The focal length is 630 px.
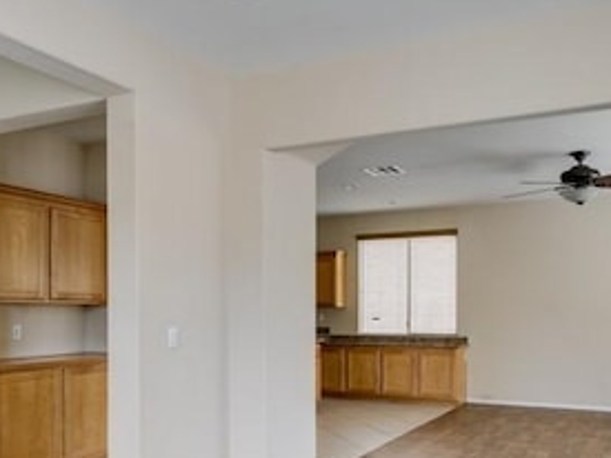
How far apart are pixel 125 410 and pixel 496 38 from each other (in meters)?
2.79

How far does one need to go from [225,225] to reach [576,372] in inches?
226

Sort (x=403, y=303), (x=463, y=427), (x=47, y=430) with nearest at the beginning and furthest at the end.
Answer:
(x=47, y=430) → (x=463, y=427) → (x=403, y=303)

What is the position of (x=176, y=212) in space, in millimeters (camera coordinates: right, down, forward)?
(-743, -76, 3726)

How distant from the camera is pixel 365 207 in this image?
29.5 ft

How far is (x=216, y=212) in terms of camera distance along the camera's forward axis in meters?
4.09

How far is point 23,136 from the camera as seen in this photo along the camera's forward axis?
17.6ft

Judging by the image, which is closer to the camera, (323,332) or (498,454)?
(498,454)

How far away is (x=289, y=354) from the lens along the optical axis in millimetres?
4171

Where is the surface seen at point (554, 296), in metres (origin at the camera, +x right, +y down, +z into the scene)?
(3.28, 0.92, 8.03)

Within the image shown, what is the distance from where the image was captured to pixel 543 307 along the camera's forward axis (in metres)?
8.08

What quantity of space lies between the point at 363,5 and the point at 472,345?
6.25 m

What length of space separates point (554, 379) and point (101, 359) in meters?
5.69

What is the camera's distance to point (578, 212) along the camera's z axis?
8.00 m

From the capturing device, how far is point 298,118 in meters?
4.01

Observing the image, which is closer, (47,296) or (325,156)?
(325,156)

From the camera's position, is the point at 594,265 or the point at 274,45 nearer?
the point at 274,45

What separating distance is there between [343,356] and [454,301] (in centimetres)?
182

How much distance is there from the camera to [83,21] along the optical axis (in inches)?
128

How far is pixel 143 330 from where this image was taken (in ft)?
11.0

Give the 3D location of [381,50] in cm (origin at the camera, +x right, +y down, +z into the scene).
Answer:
(45, -101, 375)

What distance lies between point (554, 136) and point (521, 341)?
148 inches

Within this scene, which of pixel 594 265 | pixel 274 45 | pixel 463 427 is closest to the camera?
pixel 274 45
